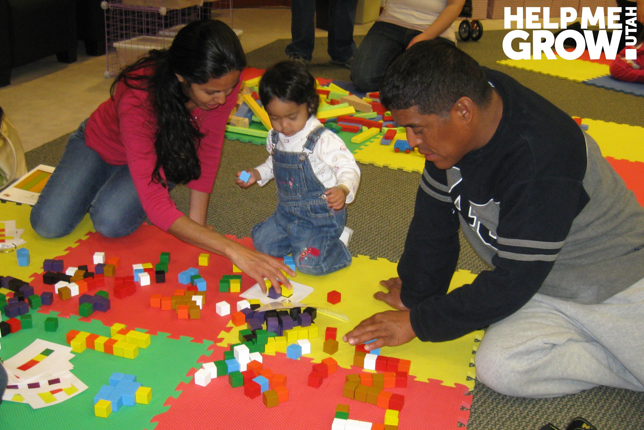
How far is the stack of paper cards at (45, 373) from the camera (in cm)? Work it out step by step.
Opposite edges: (6, 387), (88, 387)
Real size ≈ 22.8 cm
Apparent size = 88 - 6 = 82 px
Focal length ≈ 570 px
Depth = focal length × real size / apparent size = 570 × 22.8 / 82 = 158.5 cm
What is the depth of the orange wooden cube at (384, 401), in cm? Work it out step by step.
Opposite edges: (386, 391), (381, 407)
Real size ≈ 4.7 cm
Apparent size = √((386 - 381)² + (407 - 391)²) = 17 px
Depth = focal length × real size / apparent size = 570 × 4.7 / 17 = 157.6 cm
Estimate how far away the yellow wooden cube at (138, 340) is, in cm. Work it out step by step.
Opposite edges: (125, 336), (150, 341)
Real size ≈ 7.7 cm
Apparent size = √((150 - 125)² + (341 - 336)²) = 25 px
Depth = focal length × real size / apparent size = 570 × 7.7 / 25 = 175.6 cm
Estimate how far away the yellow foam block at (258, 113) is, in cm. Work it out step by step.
Opposite edges: (244, 94), (271, 128)
Real size ≈ 27.2 cm
Apparent size = √((271 - 244)² + (128 - 94)²) = 43 px
Depth = focal length × real size / apparent size = 570 × 27.2 / 43 = 360.6 cm
